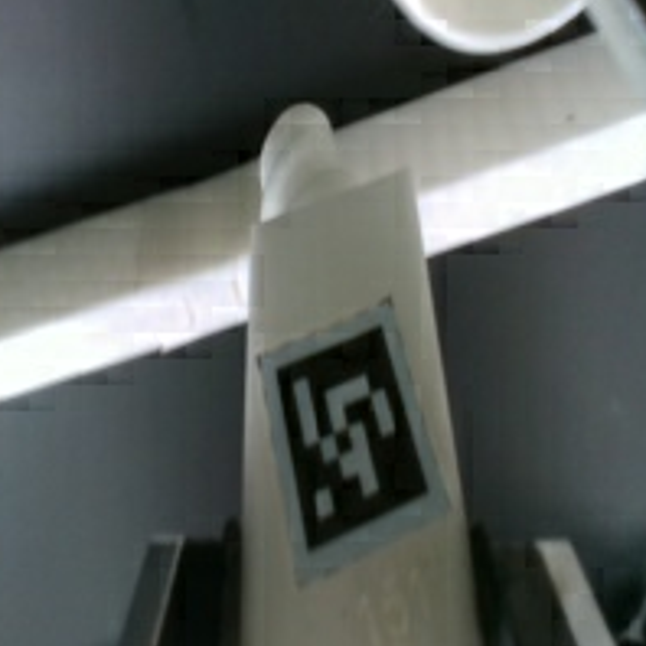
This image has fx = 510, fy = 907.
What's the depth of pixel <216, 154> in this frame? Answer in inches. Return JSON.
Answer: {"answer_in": 8.1}
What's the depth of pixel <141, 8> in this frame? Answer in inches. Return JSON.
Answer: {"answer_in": 6.9}
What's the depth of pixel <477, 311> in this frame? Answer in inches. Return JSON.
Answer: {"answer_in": 10.5}
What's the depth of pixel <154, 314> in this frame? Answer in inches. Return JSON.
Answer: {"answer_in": 7.7}
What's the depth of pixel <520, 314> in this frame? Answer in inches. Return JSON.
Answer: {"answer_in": 10.7}
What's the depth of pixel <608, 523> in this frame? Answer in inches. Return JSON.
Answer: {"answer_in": 15.7}
